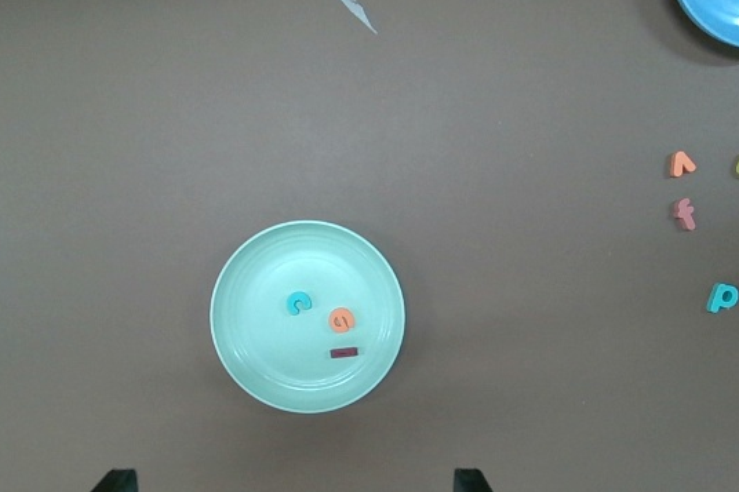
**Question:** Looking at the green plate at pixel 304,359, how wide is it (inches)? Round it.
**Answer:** 8 in

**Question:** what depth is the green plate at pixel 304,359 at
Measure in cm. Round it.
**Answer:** 56 cm

